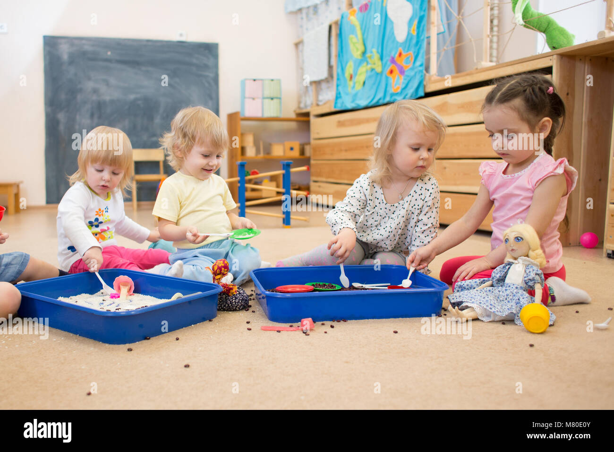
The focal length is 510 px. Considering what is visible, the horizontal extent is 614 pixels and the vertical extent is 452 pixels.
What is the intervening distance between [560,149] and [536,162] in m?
0.82

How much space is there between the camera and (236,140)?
426cm

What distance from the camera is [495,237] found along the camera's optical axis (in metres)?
1.42

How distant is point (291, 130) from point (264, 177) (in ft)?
1.75

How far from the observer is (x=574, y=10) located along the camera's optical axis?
255 cm

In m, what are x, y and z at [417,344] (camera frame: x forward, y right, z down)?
(0.98, 0.21, 0.23)

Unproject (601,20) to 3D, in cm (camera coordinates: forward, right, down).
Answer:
(245, 142, -99)

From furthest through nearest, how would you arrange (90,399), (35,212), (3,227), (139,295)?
(35,212)
(3,227)
(139,295)
(90,399)

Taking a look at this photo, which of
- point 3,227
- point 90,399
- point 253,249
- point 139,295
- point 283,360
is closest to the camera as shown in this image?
point 90,399

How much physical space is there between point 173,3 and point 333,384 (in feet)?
14.3

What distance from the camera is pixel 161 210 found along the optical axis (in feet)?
4.87

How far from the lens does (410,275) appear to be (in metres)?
1.31

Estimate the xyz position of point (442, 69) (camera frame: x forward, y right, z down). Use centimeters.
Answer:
(315, 84, -97)

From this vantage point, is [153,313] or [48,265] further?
[48,265]

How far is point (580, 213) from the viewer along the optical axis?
214cm

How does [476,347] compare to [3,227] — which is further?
[3,227]

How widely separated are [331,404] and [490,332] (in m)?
0.47

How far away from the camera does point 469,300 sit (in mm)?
1164

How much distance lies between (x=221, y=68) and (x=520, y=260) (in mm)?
3915

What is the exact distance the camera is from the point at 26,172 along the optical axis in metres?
4.19

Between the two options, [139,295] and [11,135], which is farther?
[11,135]

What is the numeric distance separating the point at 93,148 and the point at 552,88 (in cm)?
126

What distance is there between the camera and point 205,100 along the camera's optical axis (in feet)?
14.8
